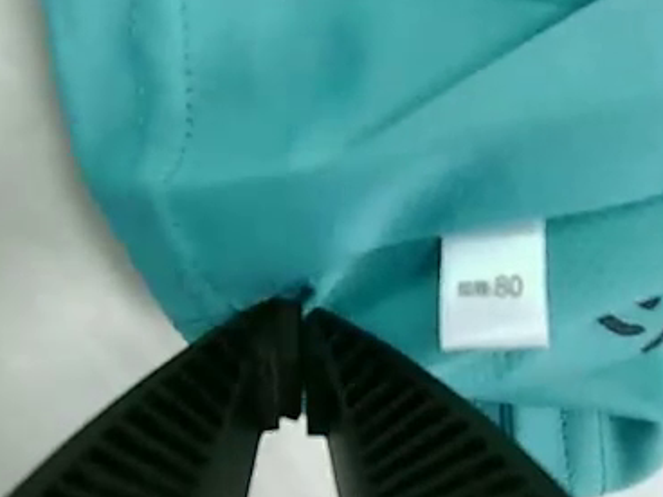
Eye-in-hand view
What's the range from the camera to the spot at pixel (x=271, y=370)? 12.1cm
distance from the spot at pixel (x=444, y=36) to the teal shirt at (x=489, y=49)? 0.8cm
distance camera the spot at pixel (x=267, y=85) 13.1cm
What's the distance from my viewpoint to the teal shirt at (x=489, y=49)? 13.0cm
